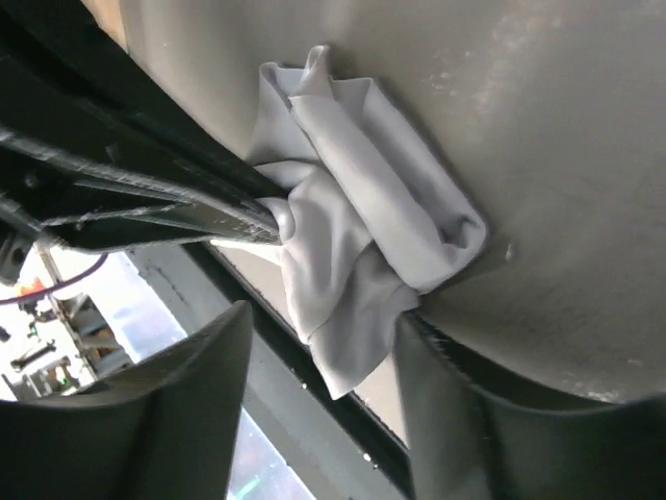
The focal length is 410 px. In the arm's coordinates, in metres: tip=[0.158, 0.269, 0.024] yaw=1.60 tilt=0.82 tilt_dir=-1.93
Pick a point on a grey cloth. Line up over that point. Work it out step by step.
Grey cloth: at (378, 226)
Spot straight below the gripper: (322, 308)
Error right in the picture ≈ 0.020 m
Error up in the picture ≈ 0.041 m
Picture right, in the arm's axes = (cos(yaw), sin(yaw)) = (cos(1.60), sin(1.60)) = (-0.029, 1.000)
Picture up, in the arm's axes = (-sin(yaw), cos(yaw)) = (-1.000, -0.029)
Move = error right × picture right + error up × picture up = 0.020 × (-0.029, 1.000) + 0.041 × (-1.000, -0.029) = (-0.042, 0.019) m
New position = tip + move = (0.158, 0.269) + (-0.042, 0.019) = (0.116, 0.288) m
Distance to move = √((-0.042)² + 0.019²) = 0.046 m
Already lined up (within 0.02 m)? 0.046 ≥ 0.02, so no
